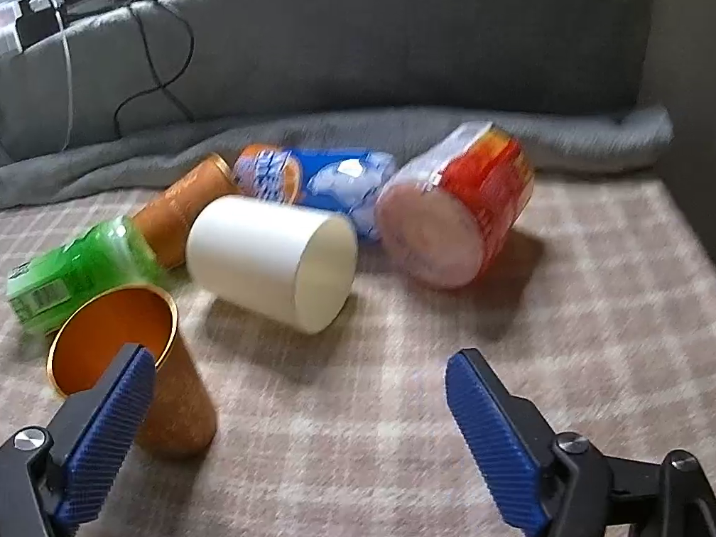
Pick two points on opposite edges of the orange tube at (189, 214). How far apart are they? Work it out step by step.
Actual span ~ 8.2 cm
Edges: (150, 246), (233, 179)
Span in the image = sqrt((233 - 150)**2 + (246 - 179)**2) = 107 px
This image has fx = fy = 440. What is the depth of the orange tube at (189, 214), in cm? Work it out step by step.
Depth = focal length * actual span / span in the image = 440 * 8.2 / 107 = 33.7 cm
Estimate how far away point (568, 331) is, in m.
0.23
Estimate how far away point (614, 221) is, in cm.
28.7
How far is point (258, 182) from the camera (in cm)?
33.6
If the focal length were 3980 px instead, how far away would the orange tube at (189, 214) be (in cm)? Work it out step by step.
Depth = focal length * actual span / span in the image = 3980 * 8.2 / 107 = 305.0 cm
